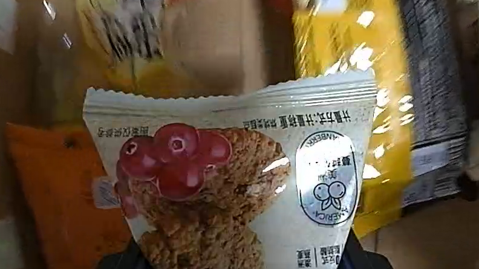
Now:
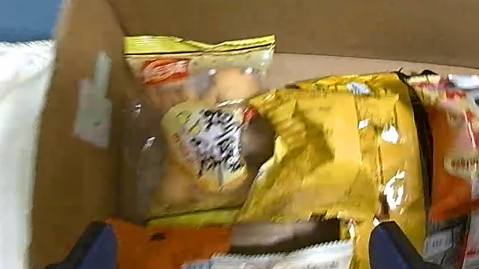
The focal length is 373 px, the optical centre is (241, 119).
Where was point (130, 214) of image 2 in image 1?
[50, 130]
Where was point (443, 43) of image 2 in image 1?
out of view
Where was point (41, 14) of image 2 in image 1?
out of view
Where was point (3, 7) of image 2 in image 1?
out of view
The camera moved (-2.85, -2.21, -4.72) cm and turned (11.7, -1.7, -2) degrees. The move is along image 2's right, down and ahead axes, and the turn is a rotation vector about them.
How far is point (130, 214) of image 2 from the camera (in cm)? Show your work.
Match in image 1: (50, 130)
Lens distortion: too large to triangulate
Depth ≈ 23.5 cm
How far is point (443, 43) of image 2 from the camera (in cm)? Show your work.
Match in image 1: out of view, so can't triangulate
Depth ≈ 23.2 cm
